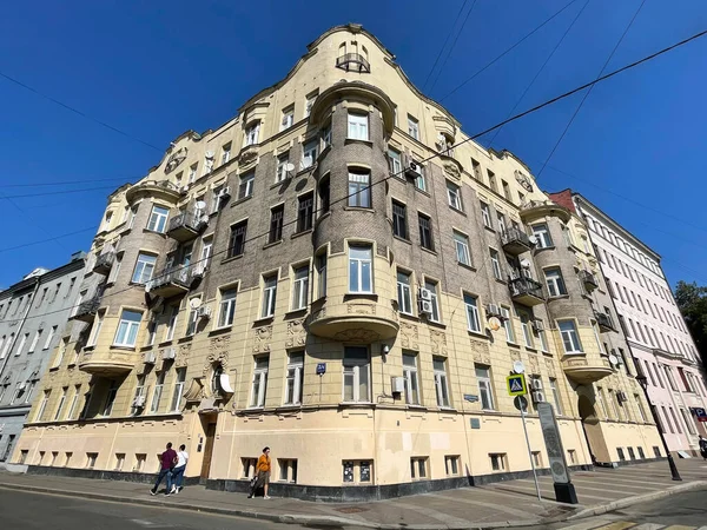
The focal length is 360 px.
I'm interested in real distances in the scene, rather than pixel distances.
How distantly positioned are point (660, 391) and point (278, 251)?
37911mm

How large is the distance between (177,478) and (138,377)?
27.7ft

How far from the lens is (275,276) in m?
17.8

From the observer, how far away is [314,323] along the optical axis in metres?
14.1

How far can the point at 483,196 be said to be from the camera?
25781 mm

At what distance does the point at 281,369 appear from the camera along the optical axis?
49.1 feet

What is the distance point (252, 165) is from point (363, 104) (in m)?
8.15

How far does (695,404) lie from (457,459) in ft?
128

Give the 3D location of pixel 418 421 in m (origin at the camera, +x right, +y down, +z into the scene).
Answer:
(2.54, 6.07, 14.16)

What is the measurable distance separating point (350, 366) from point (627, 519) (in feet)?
29.0

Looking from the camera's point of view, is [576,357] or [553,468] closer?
[553,468]

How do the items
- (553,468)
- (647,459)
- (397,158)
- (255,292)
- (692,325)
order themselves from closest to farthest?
(553,468), (255,292), (397,158), (647,459), (692,325)

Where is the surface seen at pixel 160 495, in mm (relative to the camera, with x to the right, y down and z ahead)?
(-6837, 8175, 12930)

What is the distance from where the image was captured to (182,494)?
1326cm

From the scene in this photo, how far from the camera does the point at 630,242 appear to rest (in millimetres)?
45938

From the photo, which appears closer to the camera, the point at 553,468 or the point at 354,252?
the point at 553,468

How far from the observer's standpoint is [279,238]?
1848 cm

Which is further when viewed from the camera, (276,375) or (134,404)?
(134,404)

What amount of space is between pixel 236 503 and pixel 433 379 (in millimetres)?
8673

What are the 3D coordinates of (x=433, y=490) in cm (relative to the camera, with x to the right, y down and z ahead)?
(294, 834, 1347)

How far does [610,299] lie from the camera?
34.2 m

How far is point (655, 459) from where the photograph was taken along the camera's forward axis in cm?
2567

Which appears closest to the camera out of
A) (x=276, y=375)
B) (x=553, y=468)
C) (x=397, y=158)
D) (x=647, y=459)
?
(x=553, y=468)
